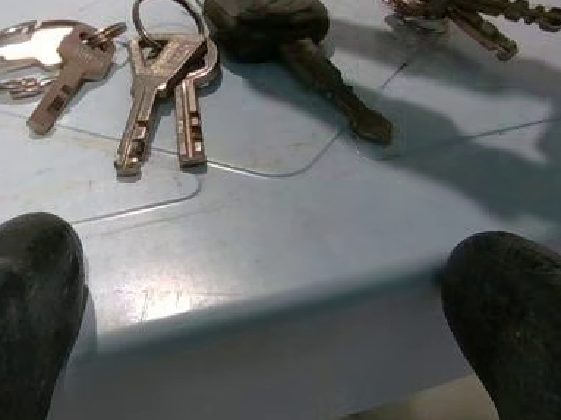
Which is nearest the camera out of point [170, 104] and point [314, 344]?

point [314, 344]

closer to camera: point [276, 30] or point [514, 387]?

point [514, 387]

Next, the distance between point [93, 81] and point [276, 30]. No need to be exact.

around 5 cm

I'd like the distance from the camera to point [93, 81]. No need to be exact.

around 16 cm

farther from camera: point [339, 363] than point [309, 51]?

no

